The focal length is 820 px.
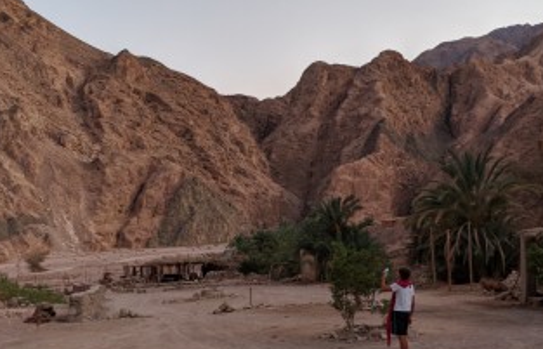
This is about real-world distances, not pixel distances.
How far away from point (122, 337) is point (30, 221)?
1936 inches

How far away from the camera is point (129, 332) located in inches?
695

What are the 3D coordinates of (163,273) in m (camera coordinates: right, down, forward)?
(-7.26, 6.69, 54.89)

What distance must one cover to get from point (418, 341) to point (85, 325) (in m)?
9.15

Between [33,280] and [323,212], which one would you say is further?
[33,280]

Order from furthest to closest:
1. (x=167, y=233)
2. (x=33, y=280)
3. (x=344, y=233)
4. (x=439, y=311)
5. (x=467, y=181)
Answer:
(x=167, y=233) > (x=33, y=280) > (x=344, y=233) > (x=467, y=181) > (x=439, y=311)

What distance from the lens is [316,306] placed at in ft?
80.9

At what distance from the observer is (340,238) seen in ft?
125

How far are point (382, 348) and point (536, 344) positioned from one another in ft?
8.44

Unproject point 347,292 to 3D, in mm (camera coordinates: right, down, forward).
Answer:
(1520, 2353, 16162)

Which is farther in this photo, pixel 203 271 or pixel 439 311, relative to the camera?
pixel 203 271

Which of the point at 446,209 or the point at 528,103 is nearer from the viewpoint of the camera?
the point at 446,209

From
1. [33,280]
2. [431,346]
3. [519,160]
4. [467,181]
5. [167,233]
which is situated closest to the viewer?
[431,346]

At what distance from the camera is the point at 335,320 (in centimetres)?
1944

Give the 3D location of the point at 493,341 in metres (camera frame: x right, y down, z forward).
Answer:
(3.88, 2.91, 14.10)

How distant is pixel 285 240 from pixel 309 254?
2783mm

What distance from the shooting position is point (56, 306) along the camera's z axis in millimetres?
26965

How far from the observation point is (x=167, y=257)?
190 ft

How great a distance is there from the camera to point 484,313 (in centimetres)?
2061

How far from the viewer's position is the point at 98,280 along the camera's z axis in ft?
161

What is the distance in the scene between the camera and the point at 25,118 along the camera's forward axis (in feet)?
235

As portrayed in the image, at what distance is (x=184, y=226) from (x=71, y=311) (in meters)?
57.4

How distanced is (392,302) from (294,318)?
9.32 meters
